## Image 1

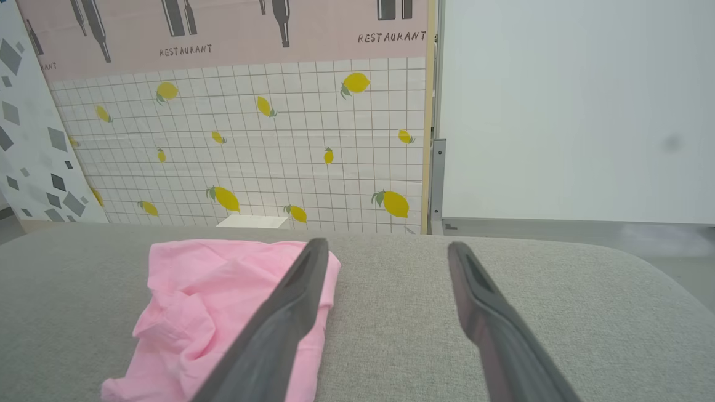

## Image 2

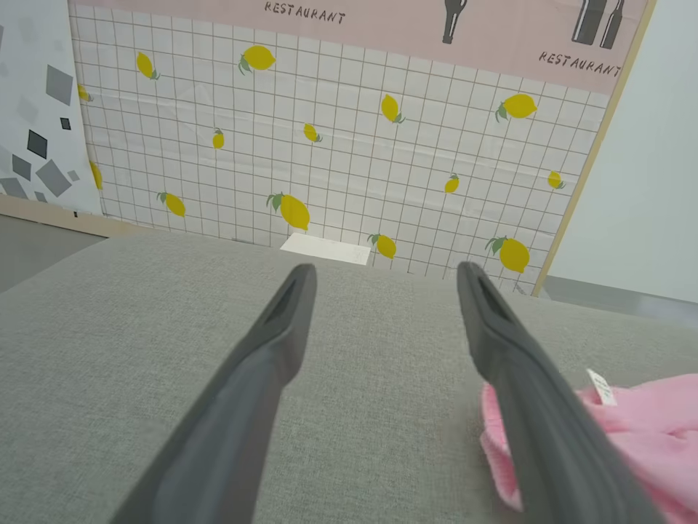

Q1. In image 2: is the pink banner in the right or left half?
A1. Right

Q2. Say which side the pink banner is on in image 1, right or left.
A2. Left

